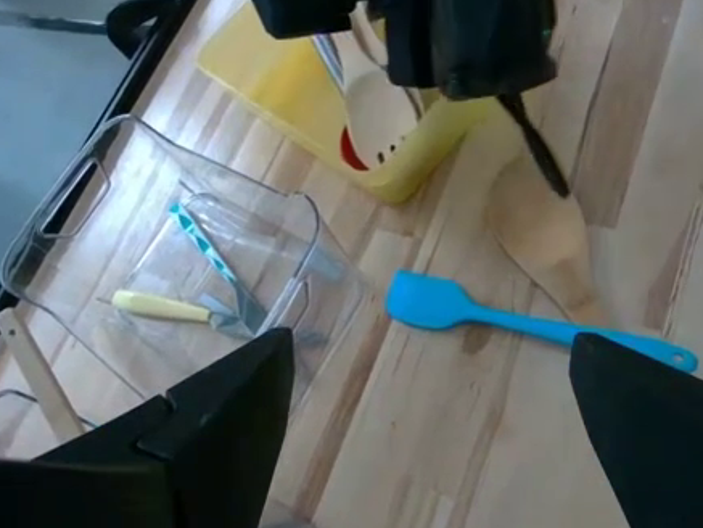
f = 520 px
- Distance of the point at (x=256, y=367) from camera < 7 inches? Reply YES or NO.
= YES
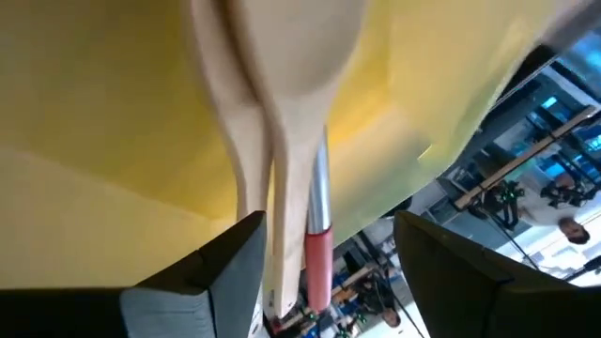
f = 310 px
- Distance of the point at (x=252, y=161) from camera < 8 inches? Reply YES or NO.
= YES
